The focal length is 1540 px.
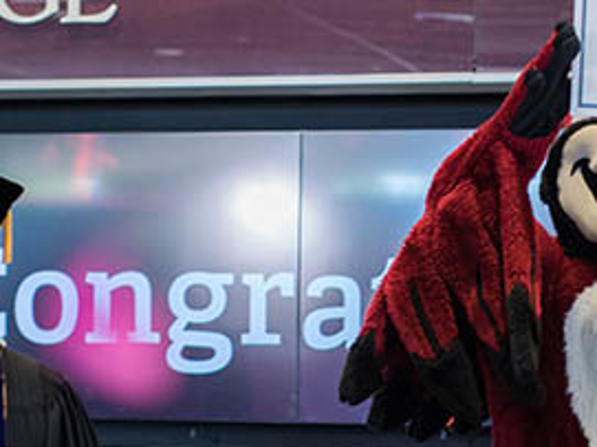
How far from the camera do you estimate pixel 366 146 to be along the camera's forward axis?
339 cm

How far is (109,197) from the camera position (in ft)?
11.3

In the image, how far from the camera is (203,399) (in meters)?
3.41

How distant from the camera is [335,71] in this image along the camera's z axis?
3.37m

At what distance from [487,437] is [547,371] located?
86 centimetres

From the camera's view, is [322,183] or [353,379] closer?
[353,379]

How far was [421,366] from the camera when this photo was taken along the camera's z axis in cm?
235

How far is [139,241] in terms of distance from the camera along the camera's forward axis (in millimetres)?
3446

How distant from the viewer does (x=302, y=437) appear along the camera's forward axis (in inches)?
134

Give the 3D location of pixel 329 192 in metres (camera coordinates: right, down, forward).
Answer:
(0.07, -0.07, 3.40)

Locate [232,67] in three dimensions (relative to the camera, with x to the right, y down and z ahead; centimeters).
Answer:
(-15, -34, 341)

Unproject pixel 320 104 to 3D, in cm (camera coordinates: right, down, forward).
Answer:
(5, -26, 343)

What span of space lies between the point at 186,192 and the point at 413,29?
2.02 feet

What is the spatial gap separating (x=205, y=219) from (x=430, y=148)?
52 cm

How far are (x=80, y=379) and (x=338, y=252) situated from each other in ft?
2.12

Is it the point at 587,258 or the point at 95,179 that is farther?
the point at 95,179

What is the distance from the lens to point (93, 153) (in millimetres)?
3466

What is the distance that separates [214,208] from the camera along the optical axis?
3.43m

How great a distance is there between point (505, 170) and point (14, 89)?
1471 mm

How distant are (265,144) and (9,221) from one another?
0.60 m

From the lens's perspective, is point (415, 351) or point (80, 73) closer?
point (415, 351)
